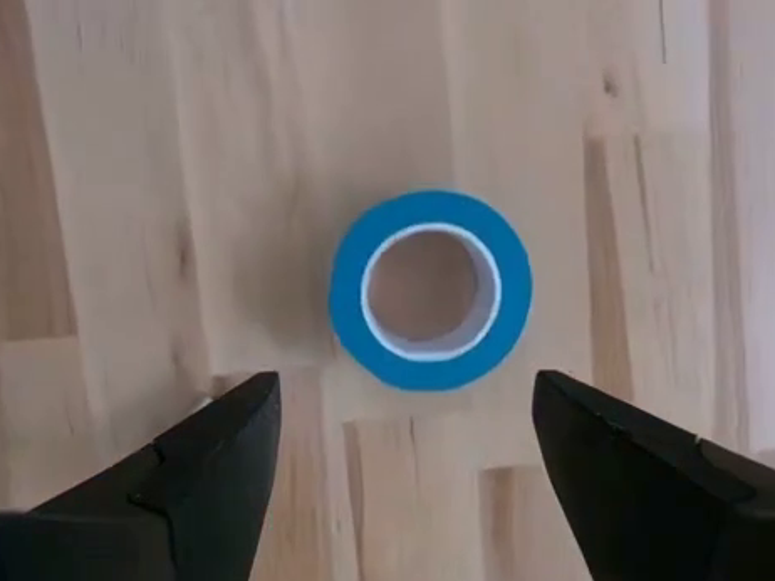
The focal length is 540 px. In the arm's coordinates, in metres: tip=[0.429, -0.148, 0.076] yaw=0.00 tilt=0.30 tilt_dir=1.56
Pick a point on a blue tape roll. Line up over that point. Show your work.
Blue tape roll: pixel (433, 289)
Where the gripper would land: (399, 348)
Gap right in the image ≈ 0.013 m
Gap up in the image ≈ 0.017 m
Image right, in the arm's axes = (cos(yaw), sin(yaw)) = (cos(0.00), sin(0.00)) = (1.000, 0.000)
Image up, in the arm's axes = (-sin(yaw), cos(yaw)) = (0.000, 1.000)
Move = gap right * image right + gap up * image up = 0.013 * (1.000, 0.000) + 0.017 * (0.000, 1.000) = (0.013, 0.017) m
New position = tip + move = (0.429, -0.148) + (0.013, 0.017) = (0.442, -0.131) m
Length of the move = sqrt(0.013^2 + 0.017^2) = 0.021 m
Lined up already (within 0.02 m)? 0.021 >= 0.02, so no
